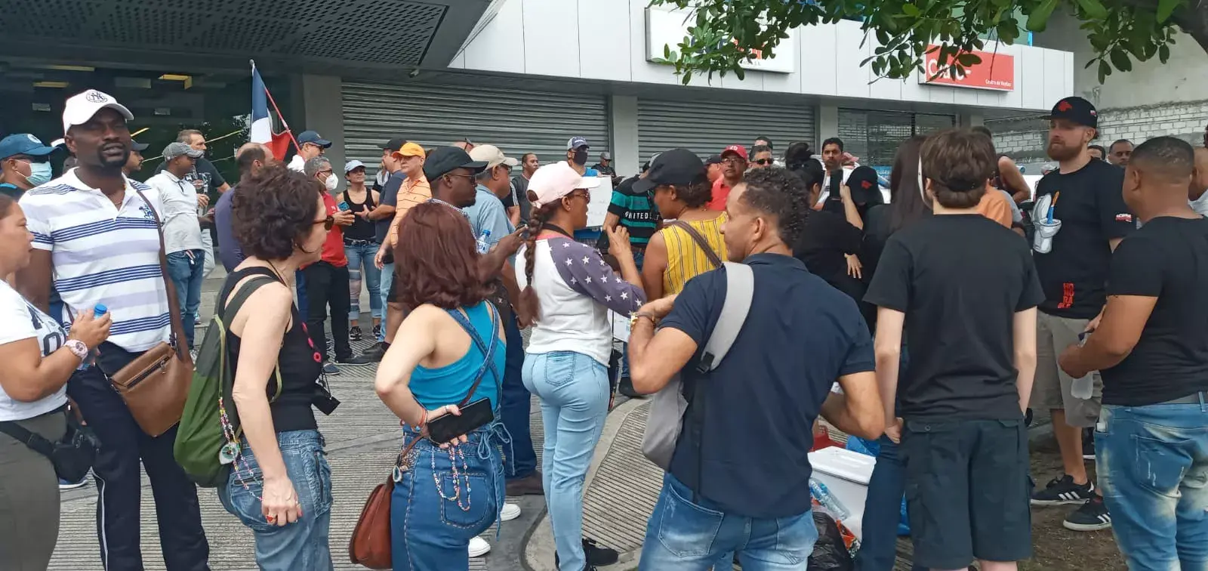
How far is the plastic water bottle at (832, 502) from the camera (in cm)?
377.3
